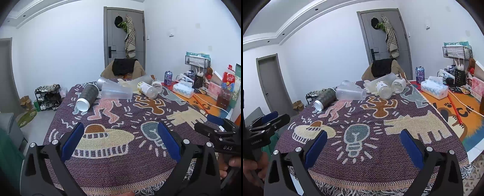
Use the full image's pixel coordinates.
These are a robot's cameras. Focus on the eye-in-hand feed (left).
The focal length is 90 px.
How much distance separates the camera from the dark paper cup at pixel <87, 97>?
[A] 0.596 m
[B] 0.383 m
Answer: B
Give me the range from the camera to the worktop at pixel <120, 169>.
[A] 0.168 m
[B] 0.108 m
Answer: A
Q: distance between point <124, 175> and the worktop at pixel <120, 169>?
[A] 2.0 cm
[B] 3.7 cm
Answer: A
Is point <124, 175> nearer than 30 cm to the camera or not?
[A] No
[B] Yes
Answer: B
